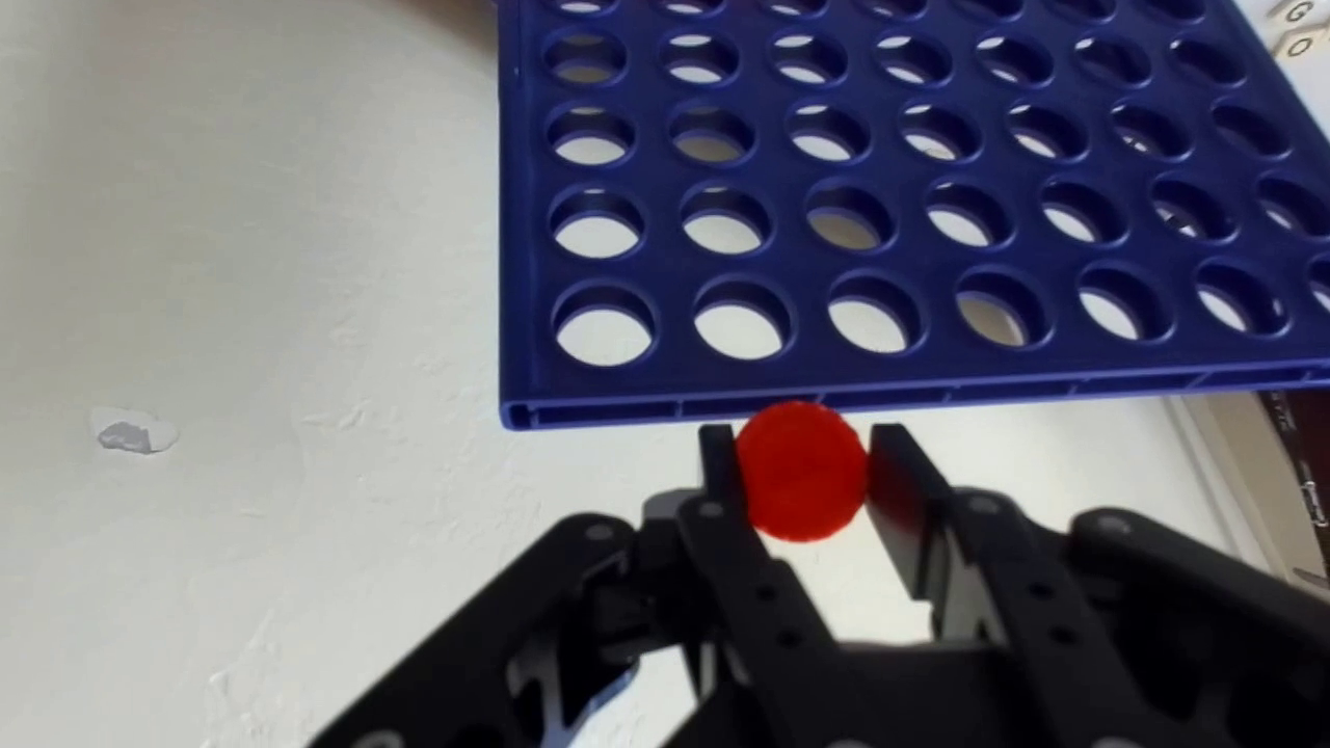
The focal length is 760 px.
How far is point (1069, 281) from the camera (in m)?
0.204
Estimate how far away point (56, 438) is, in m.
0.209
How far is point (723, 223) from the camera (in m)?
0.218
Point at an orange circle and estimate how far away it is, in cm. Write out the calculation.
Location: (802, 480)
Edges: (792, 402), (818, 541)
Span in pixels = √((818 − 792)² + (541 − 402)²) = 141 px
Actual span ≈ 3.0 cm
Depth = focal length × actual span ÷ span in pixels = 760 × 3.0 ÷ 141 = 16.2 cm
